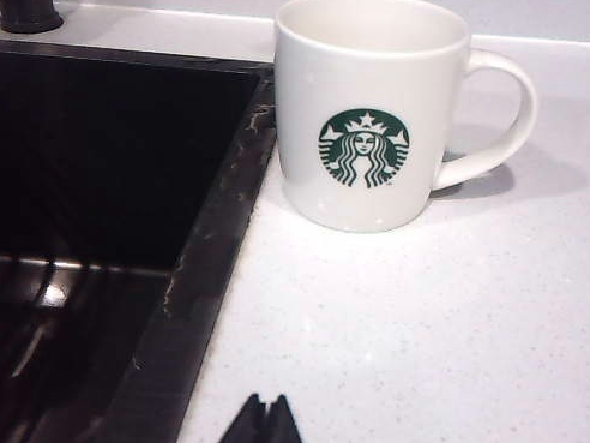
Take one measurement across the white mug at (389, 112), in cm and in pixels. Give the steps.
True size ≈ 12.0 cm
Endpoints: (276, 112), (536, 112)
Size in pixels = 536 − 276 = 260 px
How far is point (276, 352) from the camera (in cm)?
20.3
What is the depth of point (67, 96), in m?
0.42
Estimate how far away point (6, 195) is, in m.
0.47
